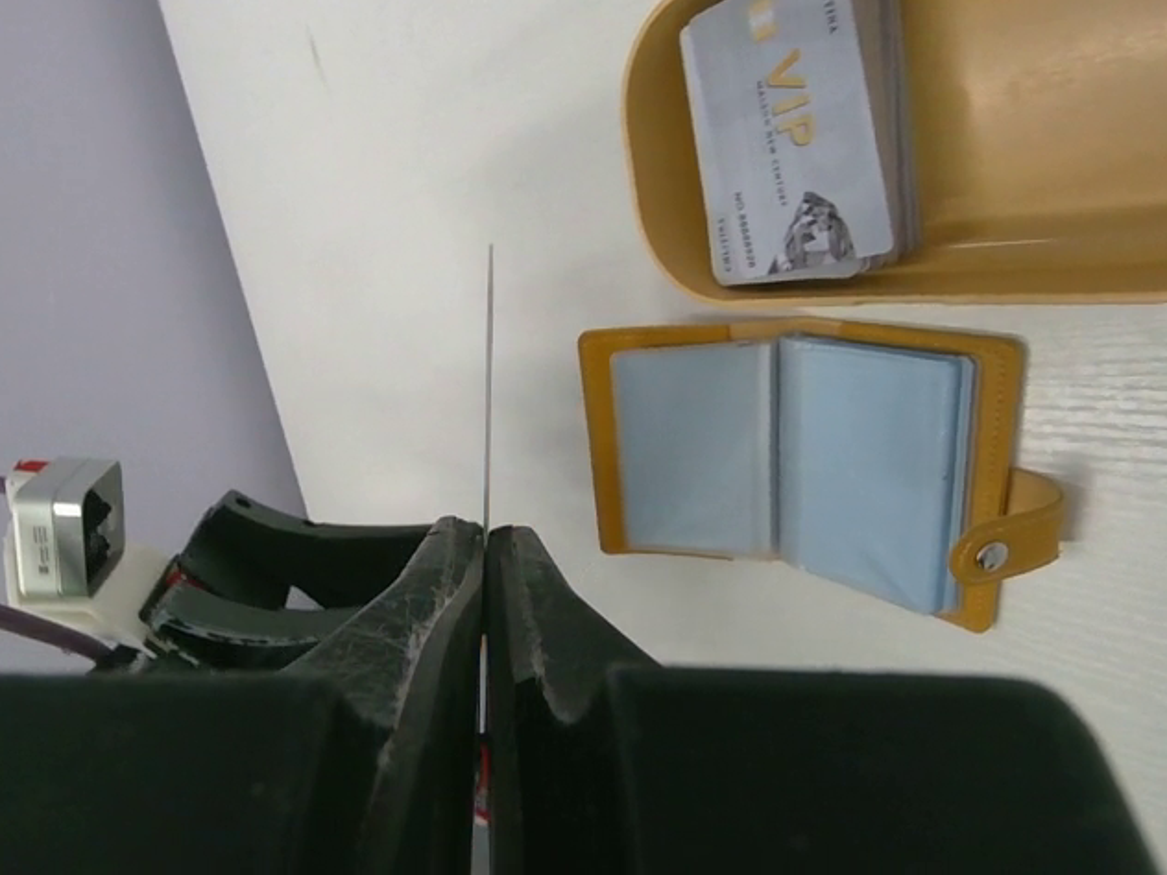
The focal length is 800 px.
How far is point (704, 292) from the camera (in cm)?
27.5
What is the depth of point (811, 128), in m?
0.233
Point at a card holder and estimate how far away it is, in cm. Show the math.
Pixel: (802, 440)
Endpoints: (592, 444), (1059, 490)
Span in pixels = sqrt((1059 - 592)^2 + (490 - 444)^2) = 469 px
Actual span ≈ 17.5 cm
Distance = focal length * actual span / span in pixels = 800 * 17.5 / 469 = 29.9 cm
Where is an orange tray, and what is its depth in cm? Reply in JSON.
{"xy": [1101, 95], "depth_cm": 20.3}
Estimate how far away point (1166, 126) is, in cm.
19.4
